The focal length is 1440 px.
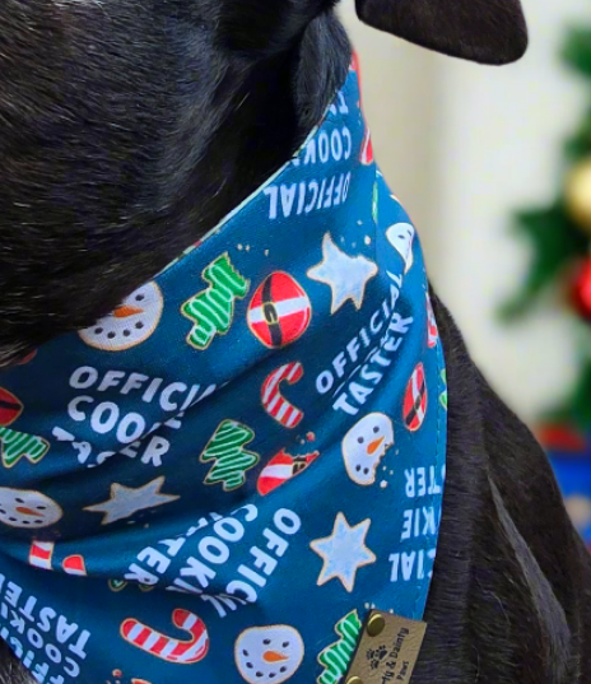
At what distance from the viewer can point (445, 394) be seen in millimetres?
898

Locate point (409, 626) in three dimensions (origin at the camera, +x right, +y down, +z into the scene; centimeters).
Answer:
(6, 16, 83)

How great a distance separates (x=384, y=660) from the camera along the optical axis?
2.70ft

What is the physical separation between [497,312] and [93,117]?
6.36ft

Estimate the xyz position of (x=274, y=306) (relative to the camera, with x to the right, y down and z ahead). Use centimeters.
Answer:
(-1, -2, 80)

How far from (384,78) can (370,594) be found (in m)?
2.17

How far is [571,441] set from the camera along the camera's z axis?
2.56 metres

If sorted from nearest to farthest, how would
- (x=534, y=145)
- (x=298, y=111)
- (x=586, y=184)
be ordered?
(x=298, y=111), (x=586, y=184), (x=534, y=145)

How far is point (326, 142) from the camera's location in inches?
32.4

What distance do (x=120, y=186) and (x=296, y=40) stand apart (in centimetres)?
15

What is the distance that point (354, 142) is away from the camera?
85 centimetres

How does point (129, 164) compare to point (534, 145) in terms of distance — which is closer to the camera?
point (129, 164)

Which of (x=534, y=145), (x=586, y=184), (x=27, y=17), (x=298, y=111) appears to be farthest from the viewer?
(x=534, y=145)

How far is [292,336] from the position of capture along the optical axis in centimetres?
80

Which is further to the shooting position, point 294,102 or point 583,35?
point 583,35

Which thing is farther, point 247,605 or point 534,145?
point 534,145

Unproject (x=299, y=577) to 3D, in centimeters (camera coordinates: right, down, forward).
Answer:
(0, 13, 82)

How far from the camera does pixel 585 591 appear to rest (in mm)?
1069

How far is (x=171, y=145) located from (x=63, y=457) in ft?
0.60

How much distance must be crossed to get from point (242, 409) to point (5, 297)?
0.48 feet

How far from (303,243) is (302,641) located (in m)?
0.23

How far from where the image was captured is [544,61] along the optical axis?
115 inches

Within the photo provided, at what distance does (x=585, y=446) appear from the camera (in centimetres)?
252
